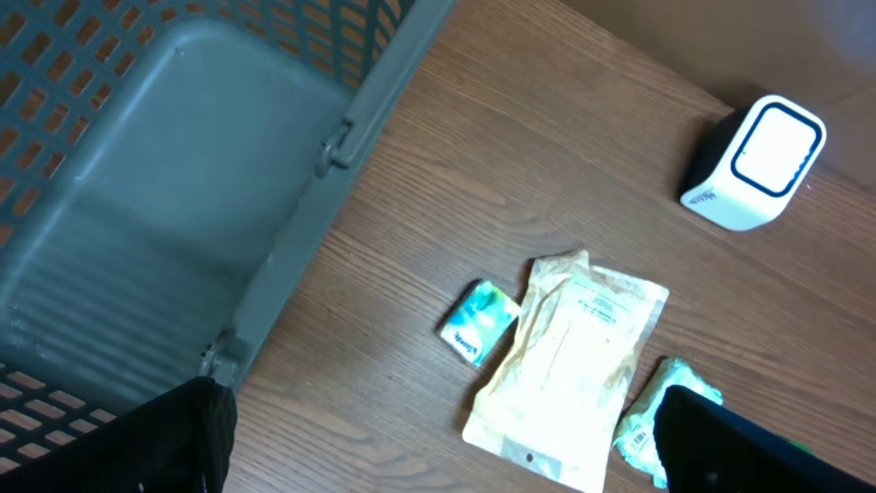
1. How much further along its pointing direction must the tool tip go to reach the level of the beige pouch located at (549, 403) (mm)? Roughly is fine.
Around 254 mm
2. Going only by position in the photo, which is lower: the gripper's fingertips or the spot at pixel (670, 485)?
The spot at pixel (670, 485)
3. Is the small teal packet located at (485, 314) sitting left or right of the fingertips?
Right
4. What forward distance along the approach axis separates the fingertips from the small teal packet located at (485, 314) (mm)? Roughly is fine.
Around 296 mm
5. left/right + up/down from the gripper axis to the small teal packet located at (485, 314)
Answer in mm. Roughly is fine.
Right: 45 mm, down: 180 mm
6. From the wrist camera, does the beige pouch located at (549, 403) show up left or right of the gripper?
Right
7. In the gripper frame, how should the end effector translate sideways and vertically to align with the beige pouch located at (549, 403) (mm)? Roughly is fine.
Right: 108 mm, down: 257 mm
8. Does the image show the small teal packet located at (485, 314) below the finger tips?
No
